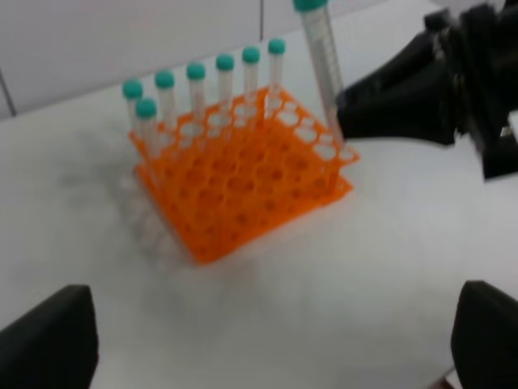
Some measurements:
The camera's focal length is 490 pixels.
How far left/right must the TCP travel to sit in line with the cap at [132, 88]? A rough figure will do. 5 in left
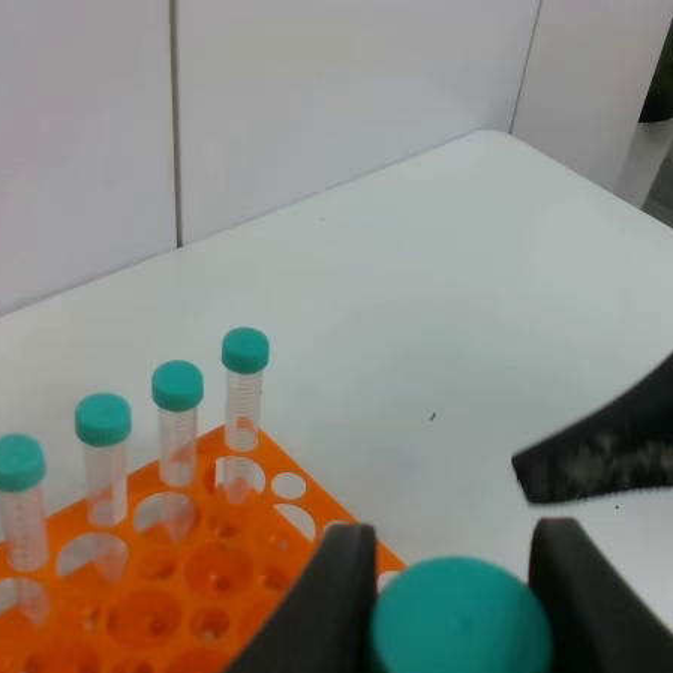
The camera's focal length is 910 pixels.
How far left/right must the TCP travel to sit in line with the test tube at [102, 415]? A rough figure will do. 5 in left
